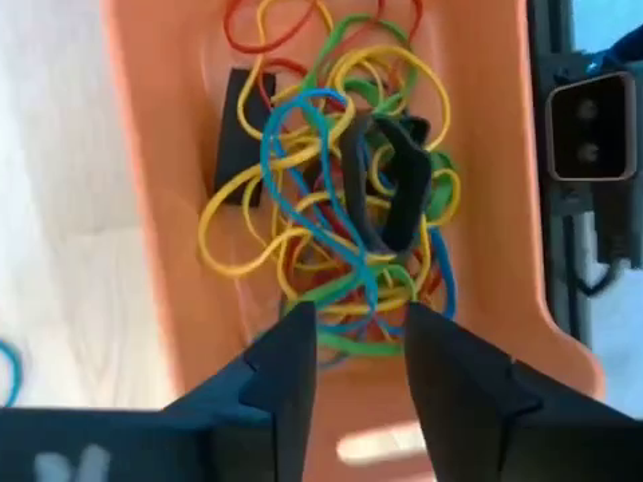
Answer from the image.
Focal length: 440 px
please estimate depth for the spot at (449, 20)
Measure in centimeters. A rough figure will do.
approximately 20 centimeters
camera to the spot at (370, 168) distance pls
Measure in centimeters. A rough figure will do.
approximately 17 centimeters
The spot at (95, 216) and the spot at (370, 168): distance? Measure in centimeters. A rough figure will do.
approximately 13 centimeters
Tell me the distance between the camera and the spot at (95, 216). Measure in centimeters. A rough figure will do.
approximately 19 centimeters
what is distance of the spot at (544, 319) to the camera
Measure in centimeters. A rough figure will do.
approximately 17 centimeters
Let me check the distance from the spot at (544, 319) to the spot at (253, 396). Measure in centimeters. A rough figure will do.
approximately 15 centimeters
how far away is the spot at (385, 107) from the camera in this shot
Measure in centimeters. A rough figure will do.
approximately 20 centimeters
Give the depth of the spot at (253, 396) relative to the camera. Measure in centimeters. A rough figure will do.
approximately 6 centimeters
